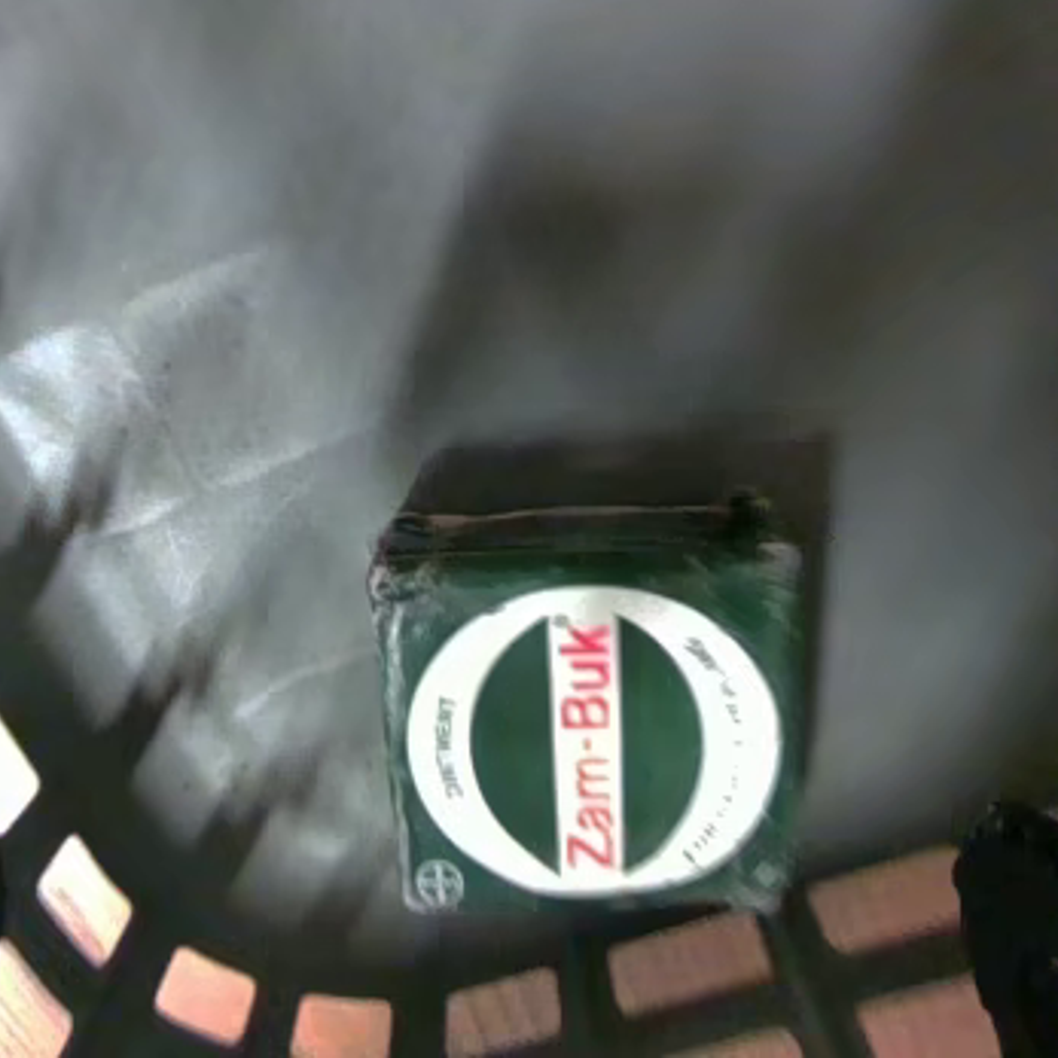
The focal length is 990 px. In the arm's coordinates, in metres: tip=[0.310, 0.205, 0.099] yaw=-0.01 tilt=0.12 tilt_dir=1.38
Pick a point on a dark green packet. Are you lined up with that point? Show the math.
Dark green packet: at (589, 632)
Going straight down, the gripper lands at: (456, 628)
Error right in the picture ≈ 0.019 m
Error up in the picture ≈ 0.000 m
Picture right, in the arm's axes = (cos(yaw), sin(yaw)) = (cos(-0.01), sin(-0.01)) = (1.000, -0.010)
Picture up, in the arm's axes = (-sin(yaw), cos(yaw)) = (0.010, 1.000)
Move = error right · picture right + error up · picture up = 0.019 · (1.000, -0.010) + 0.000 · (0.010, 1.000) = (0.019, 0.000) m
Goal = tip + move = (0.310, 0.205) + (0.019, 0.000) = (0.329, 0.205) m
Distance to move = √(0.019² + 0.000²) = 0.019 m
Lined up (within 0.02 m)? 0.019 < 0.02, so yes
